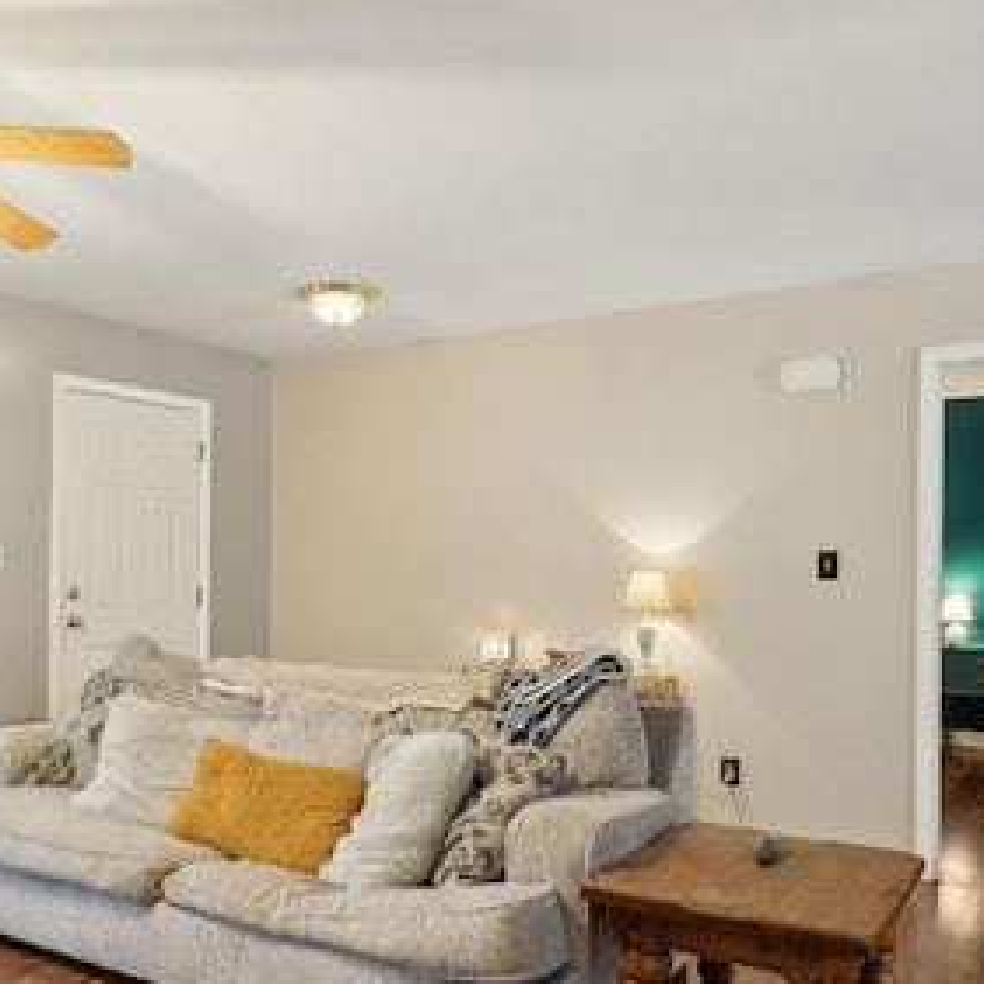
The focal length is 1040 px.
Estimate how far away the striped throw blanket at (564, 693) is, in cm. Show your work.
Endpoints: (504, 743), (613, 651)
Physical size ≈ 39.2 cm
Size in pixels = sqrt((613 - 504)^2 + (743 - 651)^2) = 143 px
Distance = focal length * physical size / size in pixels = 1040 * 39.2 / 143 = 285.1 cm
